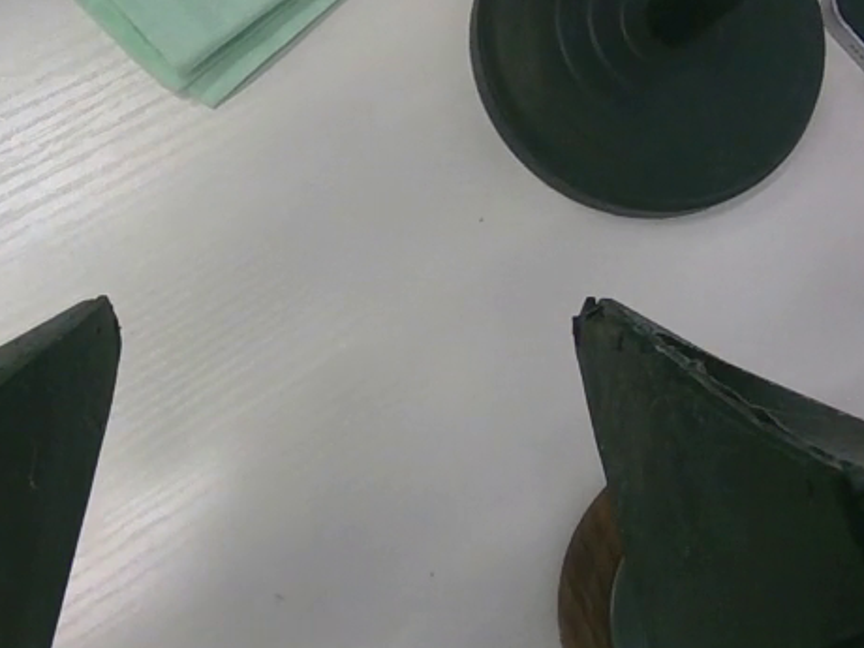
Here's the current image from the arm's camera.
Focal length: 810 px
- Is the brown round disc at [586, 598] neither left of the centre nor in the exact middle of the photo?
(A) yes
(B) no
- A
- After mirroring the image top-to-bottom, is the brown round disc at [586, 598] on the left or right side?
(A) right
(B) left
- A
